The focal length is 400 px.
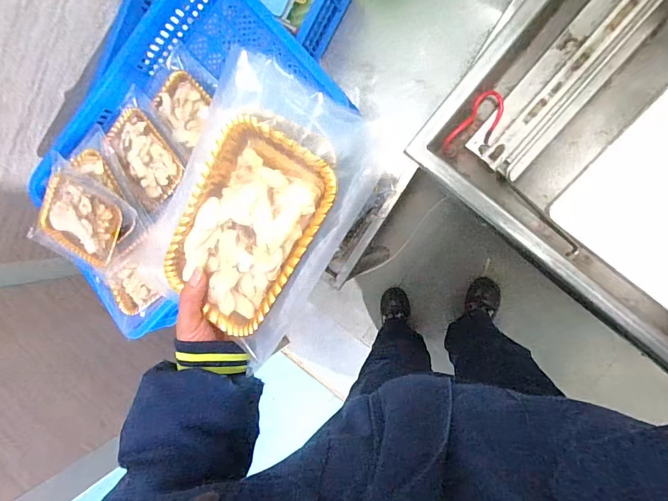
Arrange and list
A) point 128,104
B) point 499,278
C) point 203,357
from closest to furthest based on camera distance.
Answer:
point 203,357 → point 128,104 → point 499,278

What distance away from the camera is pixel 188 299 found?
374 millimetres

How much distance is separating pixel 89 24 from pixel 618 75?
91.1cm

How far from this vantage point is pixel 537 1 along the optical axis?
0.38 m

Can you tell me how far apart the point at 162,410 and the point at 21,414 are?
1.908 feet

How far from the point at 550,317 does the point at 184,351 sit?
1.08 metres

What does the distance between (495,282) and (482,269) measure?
0.170ft

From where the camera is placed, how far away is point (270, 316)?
1.211ft

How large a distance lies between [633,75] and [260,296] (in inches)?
17.42

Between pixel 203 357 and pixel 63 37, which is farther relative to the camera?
pixel 63 37

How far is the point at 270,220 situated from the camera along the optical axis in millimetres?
357

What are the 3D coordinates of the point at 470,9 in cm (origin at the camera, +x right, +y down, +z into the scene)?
(25.5, -45.1, 75.7)

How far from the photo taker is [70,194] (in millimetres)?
714

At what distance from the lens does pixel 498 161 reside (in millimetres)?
422

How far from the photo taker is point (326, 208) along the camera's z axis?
332 millimetres

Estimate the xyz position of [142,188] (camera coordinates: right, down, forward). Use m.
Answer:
(-0.370, -0.119, 0.764)

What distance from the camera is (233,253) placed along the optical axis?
0.37 metres

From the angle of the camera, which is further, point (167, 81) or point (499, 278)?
point (499, 278)

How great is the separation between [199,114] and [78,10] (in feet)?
0.99

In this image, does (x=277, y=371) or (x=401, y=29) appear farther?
(x=277, y=371)

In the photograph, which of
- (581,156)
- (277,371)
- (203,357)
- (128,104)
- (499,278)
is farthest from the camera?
(277,371)

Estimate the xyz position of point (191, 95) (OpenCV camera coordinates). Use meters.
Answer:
(-0.280, -0.303, 0.774)

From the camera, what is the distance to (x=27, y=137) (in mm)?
832
